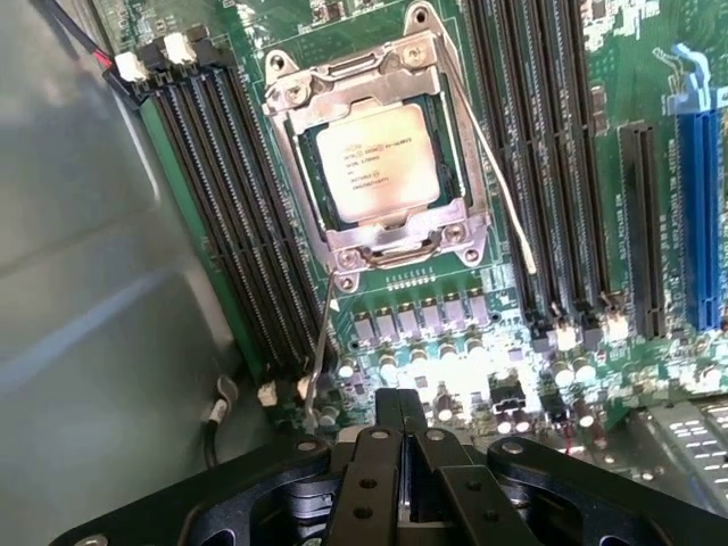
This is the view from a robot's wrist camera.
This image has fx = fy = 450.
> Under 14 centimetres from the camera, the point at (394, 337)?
no
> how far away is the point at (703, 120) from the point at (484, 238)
around 8.6 centimetres
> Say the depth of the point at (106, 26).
around 17.5 centimetres
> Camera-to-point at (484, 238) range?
around 18.9 centimetres
